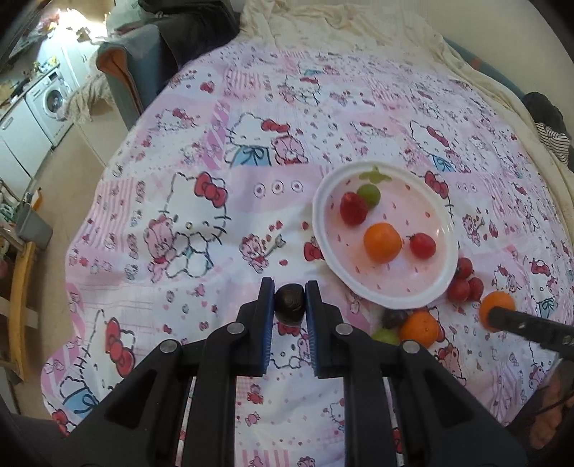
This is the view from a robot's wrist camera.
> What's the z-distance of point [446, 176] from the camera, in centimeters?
About 29.1 cm.
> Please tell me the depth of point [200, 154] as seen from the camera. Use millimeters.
Looks like 255 mm.
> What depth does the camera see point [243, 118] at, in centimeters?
Its depth is about 31.9 cm.
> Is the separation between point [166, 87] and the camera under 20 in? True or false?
True.
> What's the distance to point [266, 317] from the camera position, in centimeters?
Estimated at 8.4 cm.
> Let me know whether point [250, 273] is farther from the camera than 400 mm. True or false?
False.
